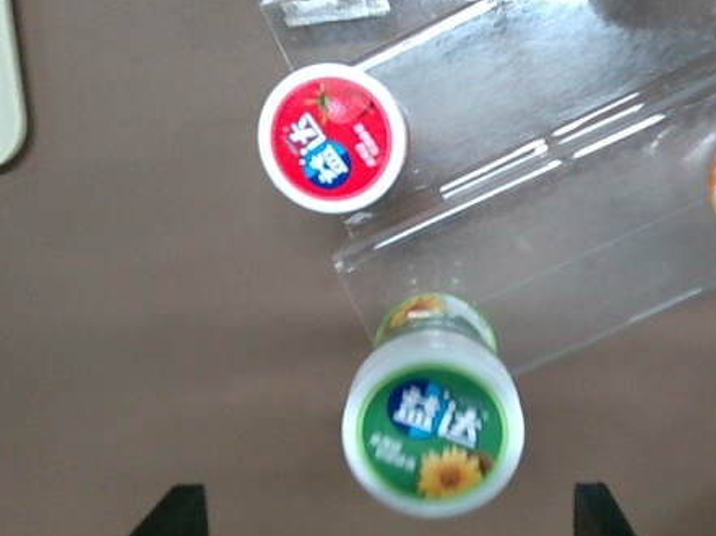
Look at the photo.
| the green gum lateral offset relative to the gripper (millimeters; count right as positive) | +9 |
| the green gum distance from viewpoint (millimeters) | 184 |
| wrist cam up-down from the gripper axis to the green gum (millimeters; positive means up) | +5 |
